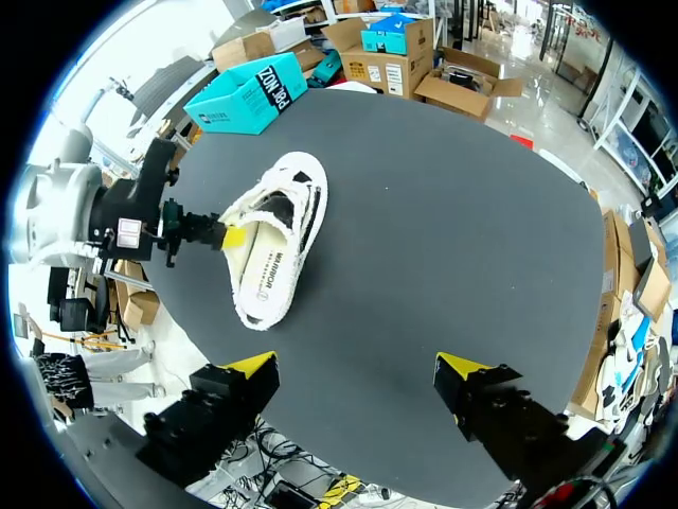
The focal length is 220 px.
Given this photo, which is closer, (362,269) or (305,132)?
(362,269)

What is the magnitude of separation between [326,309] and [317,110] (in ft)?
1.534

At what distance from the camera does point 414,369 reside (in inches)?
10.35

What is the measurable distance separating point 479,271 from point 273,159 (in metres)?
0.440

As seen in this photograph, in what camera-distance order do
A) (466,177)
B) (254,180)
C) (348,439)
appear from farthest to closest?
(254,180), (466,177), (348,439)

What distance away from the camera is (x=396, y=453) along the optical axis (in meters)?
0.231

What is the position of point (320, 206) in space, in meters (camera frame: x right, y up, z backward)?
(-0.050, 0.097, -0.326)

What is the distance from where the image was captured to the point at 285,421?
27.0 centimetres

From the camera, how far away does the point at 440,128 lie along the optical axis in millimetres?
361

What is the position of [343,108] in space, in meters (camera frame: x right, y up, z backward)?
(-0.023, 0.380, -0.424)

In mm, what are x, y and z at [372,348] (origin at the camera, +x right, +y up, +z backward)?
(25, -103, -281)

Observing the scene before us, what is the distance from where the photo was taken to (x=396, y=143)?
365 millimetres

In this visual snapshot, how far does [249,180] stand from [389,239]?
0.320 meters

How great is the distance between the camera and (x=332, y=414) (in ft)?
0.865

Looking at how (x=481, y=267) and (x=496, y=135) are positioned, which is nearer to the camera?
(x=481, y=267)

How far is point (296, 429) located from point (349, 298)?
0.220 meters

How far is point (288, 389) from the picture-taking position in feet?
0.929

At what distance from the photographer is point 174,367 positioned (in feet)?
3.948

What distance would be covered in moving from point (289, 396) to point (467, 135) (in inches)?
22.27

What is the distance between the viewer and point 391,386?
0.860 ft

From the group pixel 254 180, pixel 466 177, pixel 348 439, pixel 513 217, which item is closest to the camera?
pixel 348 439

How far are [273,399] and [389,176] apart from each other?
401mm

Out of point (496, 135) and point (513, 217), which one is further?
point (496, 135)
